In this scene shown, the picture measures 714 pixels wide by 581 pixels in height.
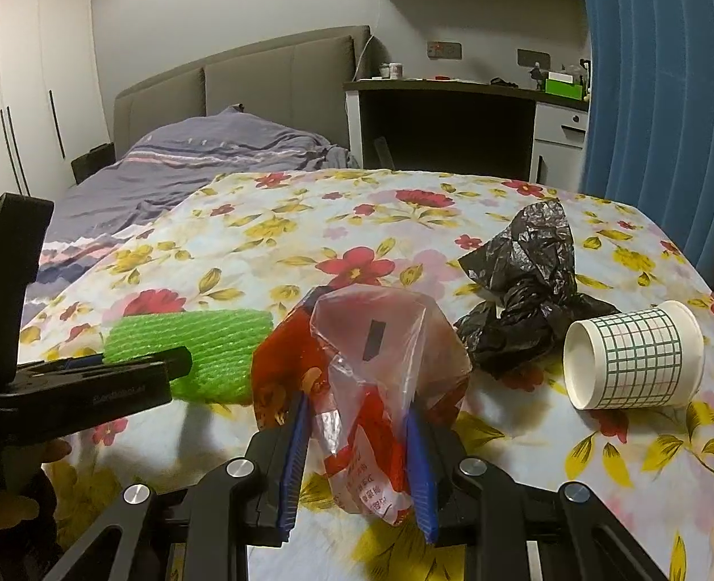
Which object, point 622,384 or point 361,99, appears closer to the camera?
point 622,384

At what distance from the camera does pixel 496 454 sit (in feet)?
0.508

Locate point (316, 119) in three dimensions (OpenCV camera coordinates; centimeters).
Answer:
(-18.4, -80.1, 149.4)

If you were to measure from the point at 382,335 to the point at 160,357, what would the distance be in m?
0.131

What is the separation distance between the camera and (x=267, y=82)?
1.505 metres

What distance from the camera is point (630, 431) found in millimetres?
149

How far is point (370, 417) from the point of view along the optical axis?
0.104 m

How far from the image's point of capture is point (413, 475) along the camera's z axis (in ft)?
0.281

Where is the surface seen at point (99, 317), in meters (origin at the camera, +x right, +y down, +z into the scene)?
(-0.255, 0.021, 0.279)

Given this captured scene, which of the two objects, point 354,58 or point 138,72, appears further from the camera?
point 138,72

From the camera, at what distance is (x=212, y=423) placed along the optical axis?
7.15 inches

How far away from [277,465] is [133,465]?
0.478ft

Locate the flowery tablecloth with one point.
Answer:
(641, 486)

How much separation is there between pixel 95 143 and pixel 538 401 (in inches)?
122.48

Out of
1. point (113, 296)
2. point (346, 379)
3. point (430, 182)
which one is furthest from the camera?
point (430, 182)

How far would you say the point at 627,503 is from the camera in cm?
11.4

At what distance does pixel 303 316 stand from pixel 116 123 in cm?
266.6

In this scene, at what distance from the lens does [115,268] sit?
0.368 meters
